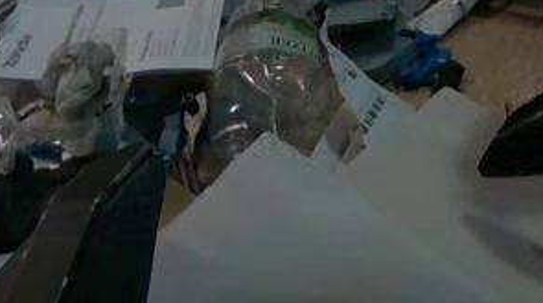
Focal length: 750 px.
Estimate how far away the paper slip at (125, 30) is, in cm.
47.1
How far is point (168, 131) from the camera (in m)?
0.404
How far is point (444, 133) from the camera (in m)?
0.347
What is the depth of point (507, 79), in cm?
44.2
